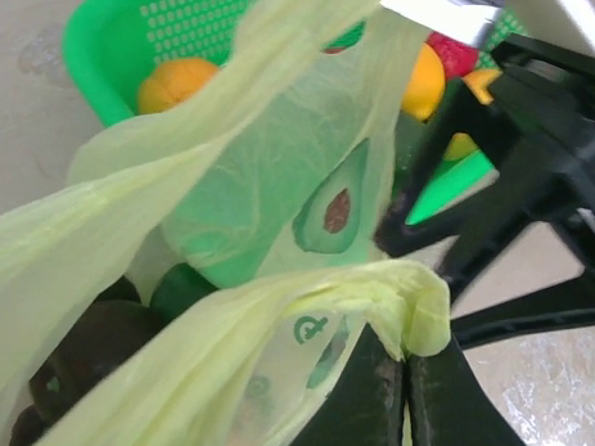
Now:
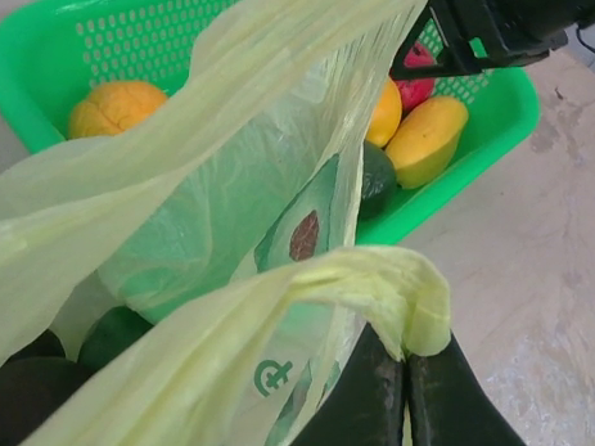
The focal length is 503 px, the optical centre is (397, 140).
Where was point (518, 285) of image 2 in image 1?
[556, 256]
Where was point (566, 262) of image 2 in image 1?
out of view
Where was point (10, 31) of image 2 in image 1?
[85, 16]
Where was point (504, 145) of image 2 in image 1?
hidden
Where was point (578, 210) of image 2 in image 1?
out of view
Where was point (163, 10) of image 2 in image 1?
out of view
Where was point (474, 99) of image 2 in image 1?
hidden
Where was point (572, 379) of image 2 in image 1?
out of view
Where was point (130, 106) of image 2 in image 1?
[189, 82]
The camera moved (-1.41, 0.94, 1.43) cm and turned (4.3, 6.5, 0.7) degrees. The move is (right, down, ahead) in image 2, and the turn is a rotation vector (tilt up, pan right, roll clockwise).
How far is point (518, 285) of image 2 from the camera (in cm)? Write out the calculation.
In image 1: (556, 256)
Lens distortion: small
Corrected for the turn = (556, 256) rotated by (-4.3, -6.5, -0.7) degrees = (499, 291)
Disparity in x = 499 - 518 = -19 px
Pixels from centre = 499 - 397 = 102 px
Depth = (focal length * move right - pixels from centre * move ahead) / disparity = (503 * (-1.41) - 102 * 1.43) / (-19) = (-709.23 - 145.86) / (-19) = -855.09 / (-19) = 45.0 cm
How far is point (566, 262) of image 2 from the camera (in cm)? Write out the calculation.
In image 1: out of view, so can't triangulate
Estimated depth ≈ 48.8 cm
